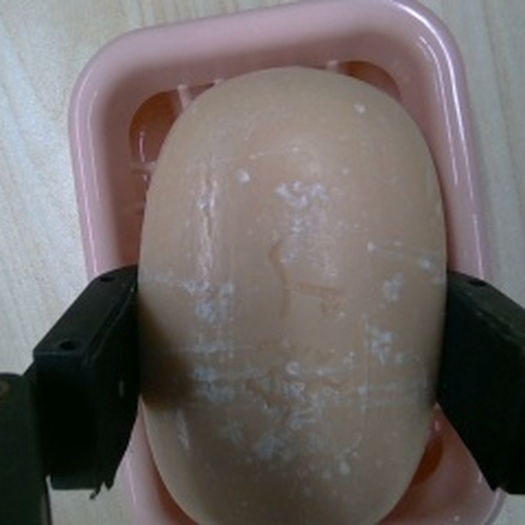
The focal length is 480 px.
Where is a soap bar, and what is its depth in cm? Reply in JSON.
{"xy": [292, 259], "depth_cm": 6.8}
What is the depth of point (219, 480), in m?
0.073
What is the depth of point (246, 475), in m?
0.072
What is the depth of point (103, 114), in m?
0.103
